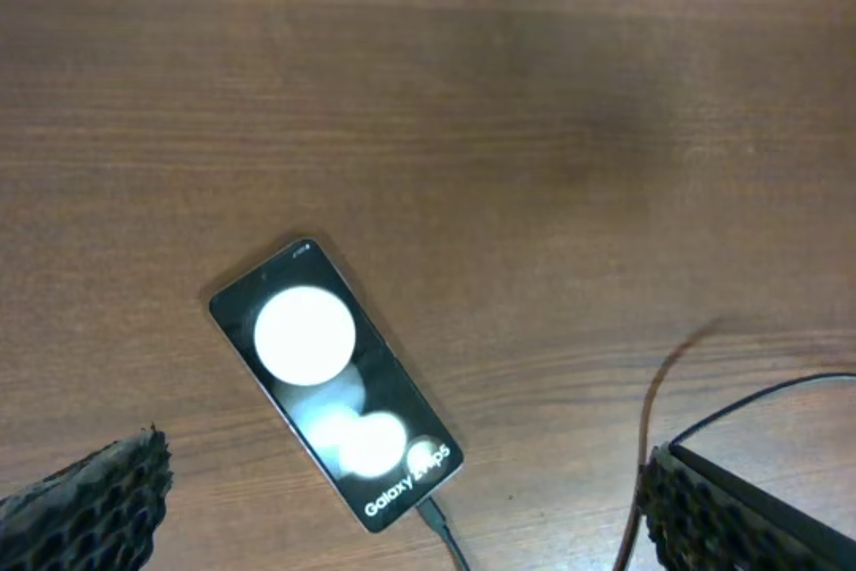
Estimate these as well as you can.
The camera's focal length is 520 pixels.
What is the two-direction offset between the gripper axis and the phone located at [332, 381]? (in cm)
Move 4.8cm left and 10.5cm down.
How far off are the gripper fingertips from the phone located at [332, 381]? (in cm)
About 20.4cm straight-line.
